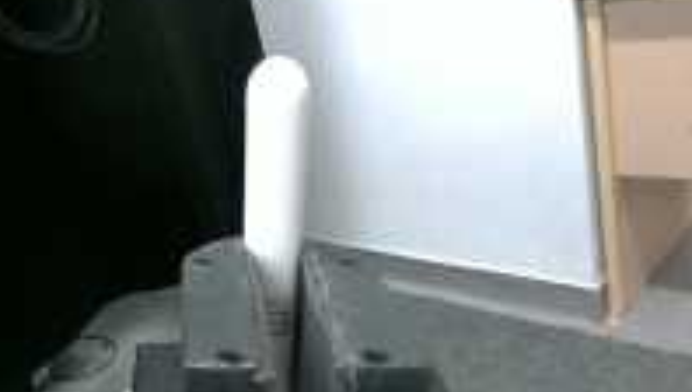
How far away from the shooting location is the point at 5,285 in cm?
154.0

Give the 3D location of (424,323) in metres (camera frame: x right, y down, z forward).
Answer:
(0.170, 0.290, 1.753)

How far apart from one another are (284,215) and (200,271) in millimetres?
13

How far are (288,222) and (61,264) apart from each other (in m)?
1.685

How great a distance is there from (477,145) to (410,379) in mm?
1601

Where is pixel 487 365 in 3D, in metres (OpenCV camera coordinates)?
(0.276, 0.343, 1.574)

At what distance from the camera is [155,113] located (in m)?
1.753

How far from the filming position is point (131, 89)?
1701mm

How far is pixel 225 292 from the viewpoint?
0.292 feet

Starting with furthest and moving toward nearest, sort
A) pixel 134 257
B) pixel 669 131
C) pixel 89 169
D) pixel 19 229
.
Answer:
pixel 134 257
pixel 89 169
pixel 19 229
pixel 669 131

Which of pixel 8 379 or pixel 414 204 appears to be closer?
pixel 8 379

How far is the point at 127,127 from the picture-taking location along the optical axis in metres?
1.711

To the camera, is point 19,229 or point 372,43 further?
point 372,43

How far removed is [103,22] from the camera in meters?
1.608

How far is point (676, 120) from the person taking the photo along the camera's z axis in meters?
1.407

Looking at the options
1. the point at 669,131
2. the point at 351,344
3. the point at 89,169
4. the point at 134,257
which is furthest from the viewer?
the point at 134,257

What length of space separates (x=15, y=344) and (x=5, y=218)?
0.294 meters

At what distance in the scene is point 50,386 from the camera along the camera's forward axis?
5.727ft

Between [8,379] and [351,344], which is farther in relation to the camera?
[8,379]

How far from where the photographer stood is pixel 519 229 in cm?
168.5

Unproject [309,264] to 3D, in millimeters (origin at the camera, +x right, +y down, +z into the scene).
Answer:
(-5, 9, 100)

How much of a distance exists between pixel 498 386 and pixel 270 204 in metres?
1.490

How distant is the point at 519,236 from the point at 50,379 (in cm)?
115.5
